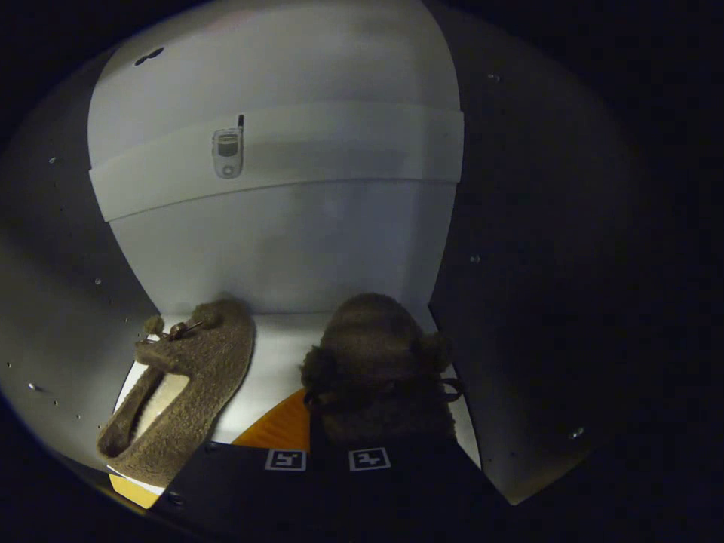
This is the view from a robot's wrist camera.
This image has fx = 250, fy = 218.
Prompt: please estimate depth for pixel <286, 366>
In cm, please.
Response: 19.7 cm.

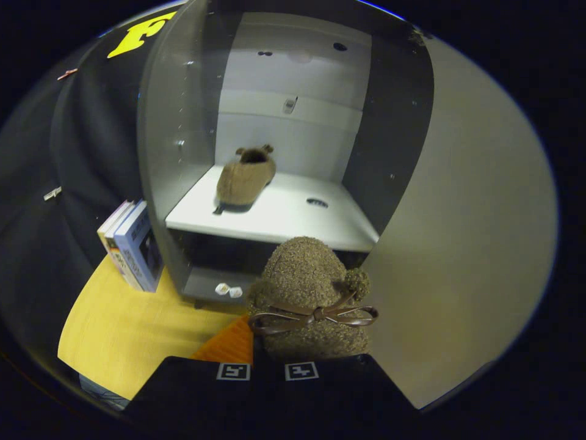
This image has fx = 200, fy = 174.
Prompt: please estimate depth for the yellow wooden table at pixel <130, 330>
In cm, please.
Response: 29.7 cm.

